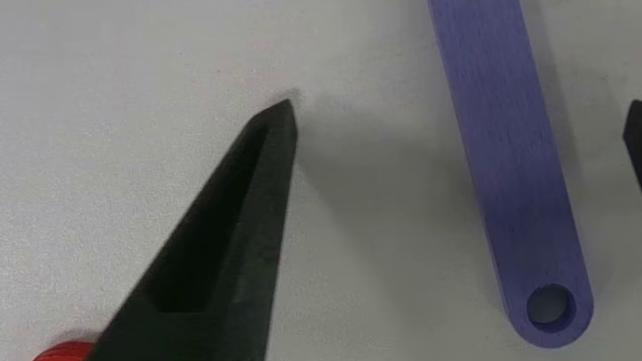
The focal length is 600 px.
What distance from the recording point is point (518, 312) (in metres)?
0.119

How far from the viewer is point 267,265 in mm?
99

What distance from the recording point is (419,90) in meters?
0.127

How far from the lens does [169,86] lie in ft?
0.448

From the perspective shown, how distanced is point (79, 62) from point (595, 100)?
0.370ft

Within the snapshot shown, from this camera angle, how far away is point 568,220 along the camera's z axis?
0.117 metres

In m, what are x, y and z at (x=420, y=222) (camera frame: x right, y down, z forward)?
(0.022, 0.009, 0.129)

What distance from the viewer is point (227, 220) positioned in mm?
95

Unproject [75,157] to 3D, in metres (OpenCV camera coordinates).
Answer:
(-0.052, -0.005, 0.140)

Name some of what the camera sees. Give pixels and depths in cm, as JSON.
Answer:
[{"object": "purple strip", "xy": [508, 135], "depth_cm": 11.9}]

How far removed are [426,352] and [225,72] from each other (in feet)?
0.245

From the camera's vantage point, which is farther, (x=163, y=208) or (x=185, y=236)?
(x=163, y=208)

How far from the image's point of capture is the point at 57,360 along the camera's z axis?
136mm

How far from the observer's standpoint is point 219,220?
0.311ft

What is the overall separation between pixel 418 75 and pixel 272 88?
32mm

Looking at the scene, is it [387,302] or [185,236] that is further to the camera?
[387,302]

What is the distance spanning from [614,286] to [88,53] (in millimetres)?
125
